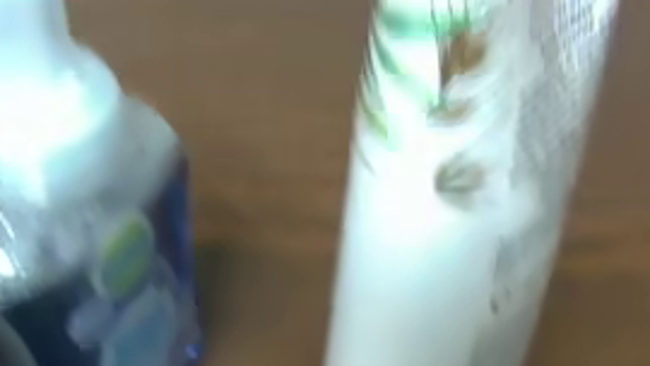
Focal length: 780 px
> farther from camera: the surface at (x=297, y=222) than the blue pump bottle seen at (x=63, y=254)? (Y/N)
Y
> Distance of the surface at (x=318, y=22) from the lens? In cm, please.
46.8 cm
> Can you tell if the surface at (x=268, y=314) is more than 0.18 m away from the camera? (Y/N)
Y
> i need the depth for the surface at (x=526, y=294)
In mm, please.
167 mm
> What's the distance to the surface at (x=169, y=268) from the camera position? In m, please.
0.222 m
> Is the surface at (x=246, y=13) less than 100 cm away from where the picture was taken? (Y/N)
Y
